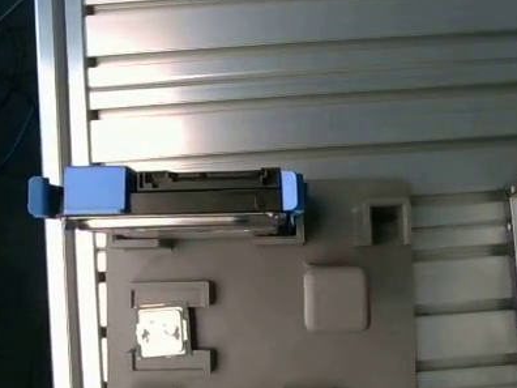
[request] Image-space vertical direction needed to move the grey holder tray at (261, 357) onto the disk: up or down?
[reply] Up.
[request] If the robot picked up the disk and set it down at the small chip, would the object move farther from the camera or closer to the camera?
[reply] Farther.
[request] Judging by the image, which way, down or up, should the disk go to reach the small chip?
[reply] Down.
[request] Direction check: does moving the disk to the grey holder tray at (261, 357) mean going left or right in the image?
[reply] Right.
[request] With the small chip as the reference, is the grey holder tray at (261, 357) to its left or right in the image?
[reply] Right.
